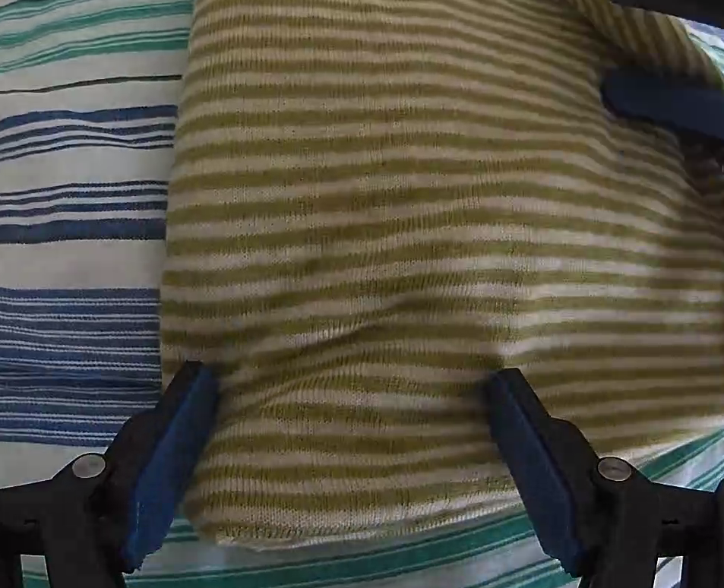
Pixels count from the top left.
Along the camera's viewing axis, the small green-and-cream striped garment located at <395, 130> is 113 mm out.
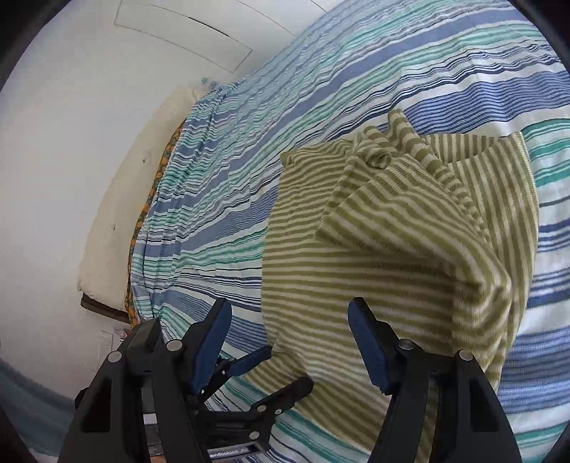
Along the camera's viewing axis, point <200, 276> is 504 mm out.
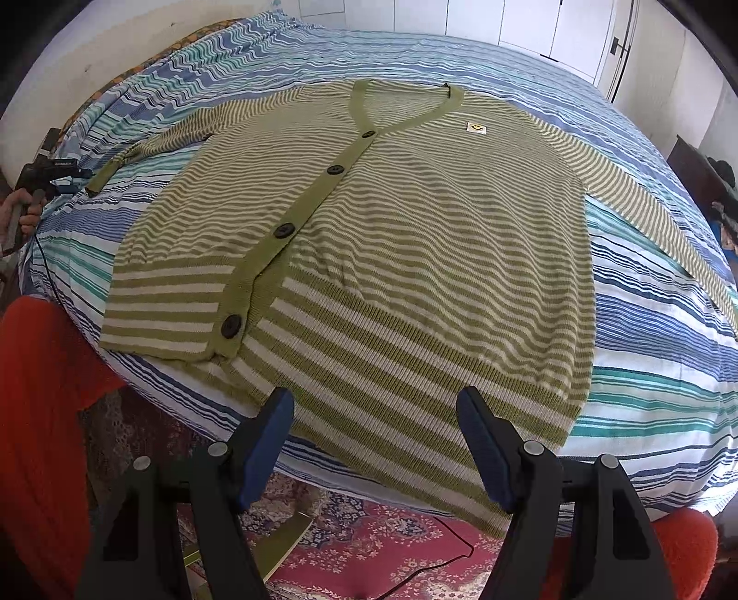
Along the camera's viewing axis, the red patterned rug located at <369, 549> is 452 mm out.
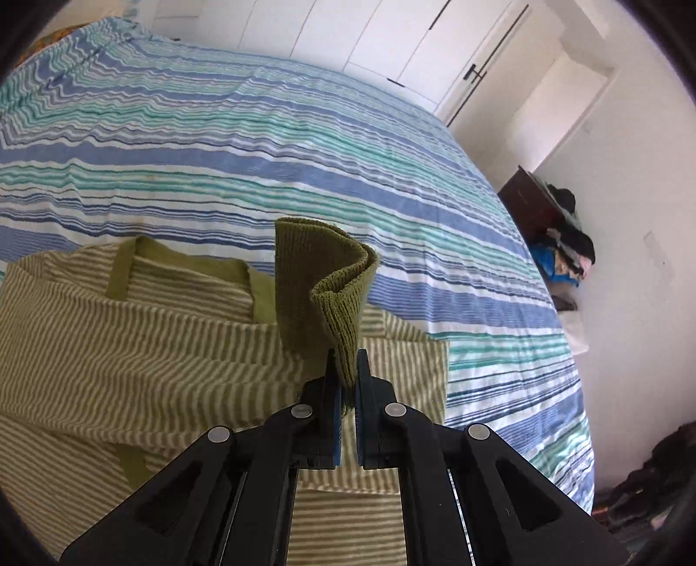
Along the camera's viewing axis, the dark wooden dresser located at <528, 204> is 1357 mm out.
